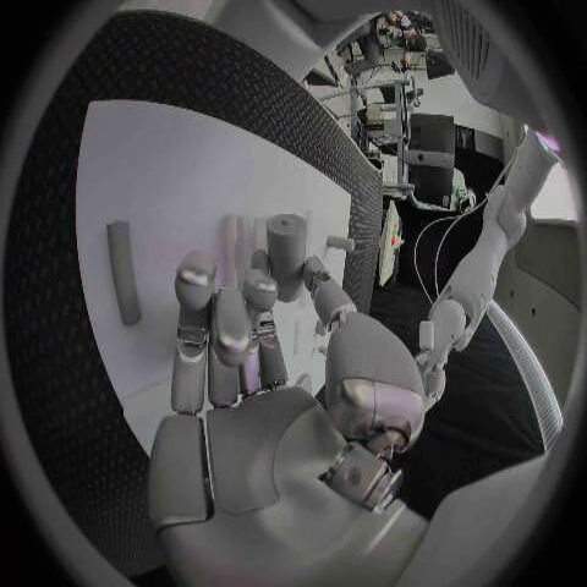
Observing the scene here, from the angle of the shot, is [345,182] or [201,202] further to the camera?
[345,182]

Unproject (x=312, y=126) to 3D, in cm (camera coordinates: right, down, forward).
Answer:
(3.2, -18.4, 18.0)

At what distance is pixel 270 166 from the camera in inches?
5.70

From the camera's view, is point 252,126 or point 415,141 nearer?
point 252,126

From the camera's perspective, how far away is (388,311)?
5.360ft

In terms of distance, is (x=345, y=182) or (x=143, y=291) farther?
(x=345, y=182)

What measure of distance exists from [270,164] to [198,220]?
0.086 metres

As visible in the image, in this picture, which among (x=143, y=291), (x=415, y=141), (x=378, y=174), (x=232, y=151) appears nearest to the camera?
(x=143, y=291)

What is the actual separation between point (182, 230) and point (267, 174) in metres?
0.091

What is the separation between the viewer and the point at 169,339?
106 millimetres

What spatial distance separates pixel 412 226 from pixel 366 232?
226.0 cm

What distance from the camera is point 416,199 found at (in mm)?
877

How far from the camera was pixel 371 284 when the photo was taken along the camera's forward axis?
60.0 cm

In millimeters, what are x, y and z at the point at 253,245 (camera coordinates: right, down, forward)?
(-34, -36, 150)

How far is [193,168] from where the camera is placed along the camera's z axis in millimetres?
94

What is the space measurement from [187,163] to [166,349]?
0.378ft

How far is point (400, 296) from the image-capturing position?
189.1 centimetres

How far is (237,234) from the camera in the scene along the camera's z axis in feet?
0.445

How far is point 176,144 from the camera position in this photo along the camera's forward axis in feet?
0.261

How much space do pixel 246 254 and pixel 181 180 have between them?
0.076 metres

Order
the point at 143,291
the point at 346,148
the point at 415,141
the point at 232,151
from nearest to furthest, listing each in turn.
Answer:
the point at 143,291 → the point at 232,151 → the point at 346,148 → the point at 415,141

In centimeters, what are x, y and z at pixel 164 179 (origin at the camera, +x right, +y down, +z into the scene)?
(-8.5, -6.2, 8.1)
